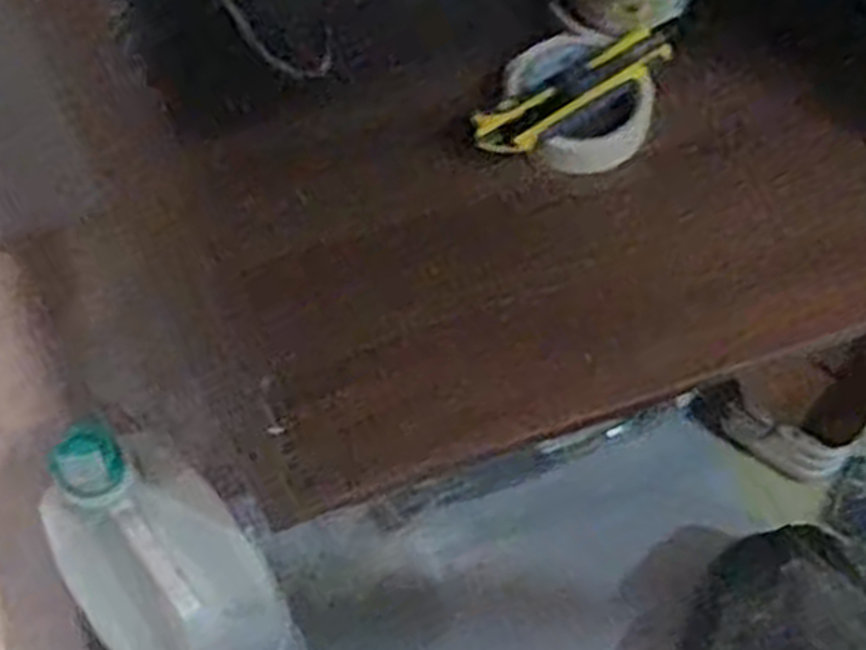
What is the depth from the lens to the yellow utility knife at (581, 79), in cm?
73.6
